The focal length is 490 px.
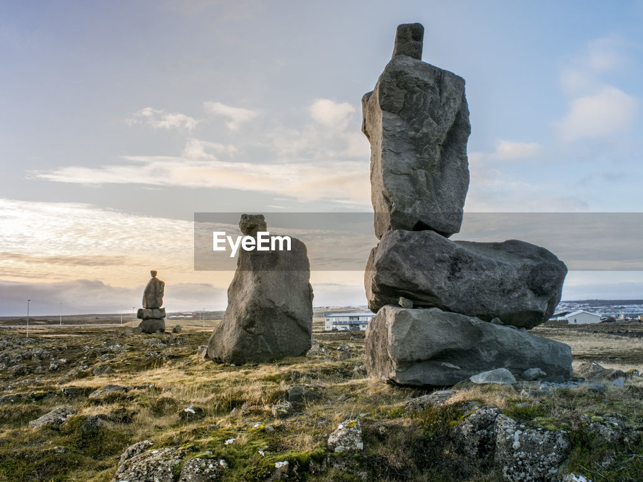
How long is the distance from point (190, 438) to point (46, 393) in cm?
813

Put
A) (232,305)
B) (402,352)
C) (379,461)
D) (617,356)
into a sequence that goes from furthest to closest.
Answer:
(617,356) > (232,305) > (402,352) > (379,461)

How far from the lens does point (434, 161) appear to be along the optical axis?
46.2 ft

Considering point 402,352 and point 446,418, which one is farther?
point 402,352

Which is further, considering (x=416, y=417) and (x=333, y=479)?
(x=416, y=417)

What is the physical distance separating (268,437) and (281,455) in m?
1.02

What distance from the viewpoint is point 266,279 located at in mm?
20213

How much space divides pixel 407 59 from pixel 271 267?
10.1 metres

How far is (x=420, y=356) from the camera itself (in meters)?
11.6

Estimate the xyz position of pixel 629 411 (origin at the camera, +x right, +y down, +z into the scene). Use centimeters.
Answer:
(487, 269, 780)

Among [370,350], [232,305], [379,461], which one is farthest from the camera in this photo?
[232,305]

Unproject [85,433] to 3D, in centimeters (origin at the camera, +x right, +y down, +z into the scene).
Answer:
(-510, 416, 1046)

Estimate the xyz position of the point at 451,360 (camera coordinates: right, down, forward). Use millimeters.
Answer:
(3208, 2958, 12087)

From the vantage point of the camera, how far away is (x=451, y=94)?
14.4m

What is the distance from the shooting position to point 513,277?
13.2 meters

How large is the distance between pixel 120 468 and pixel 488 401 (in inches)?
242

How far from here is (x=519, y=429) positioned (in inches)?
287

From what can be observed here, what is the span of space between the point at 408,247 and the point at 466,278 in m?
1.73

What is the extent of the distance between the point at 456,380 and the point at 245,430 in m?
5.37

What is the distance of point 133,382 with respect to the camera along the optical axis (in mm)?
17010

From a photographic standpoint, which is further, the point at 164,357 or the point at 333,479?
the point at 164,357

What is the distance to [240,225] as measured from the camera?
22594mm

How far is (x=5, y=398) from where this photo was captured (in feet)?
44.7
